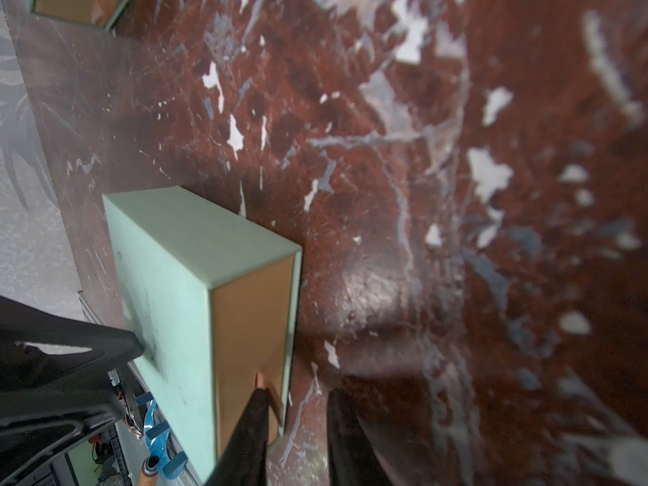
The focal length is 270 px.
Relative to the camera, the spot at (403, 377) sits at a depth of 7.9 centimeters.
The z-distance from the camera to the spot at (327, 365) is 9.7 centimeters.
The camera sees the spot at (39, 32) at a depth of 26.4 centimeters.
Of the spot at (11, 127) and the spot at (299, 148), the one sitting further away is the spot at (11, 127).
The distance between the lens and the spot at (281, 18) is 7.7 centimeters.
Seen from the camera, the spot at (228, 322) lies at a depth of 7.3 centimeters.
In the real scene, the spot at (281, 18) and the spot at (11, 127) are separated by 70.3 centimeters, point to point.
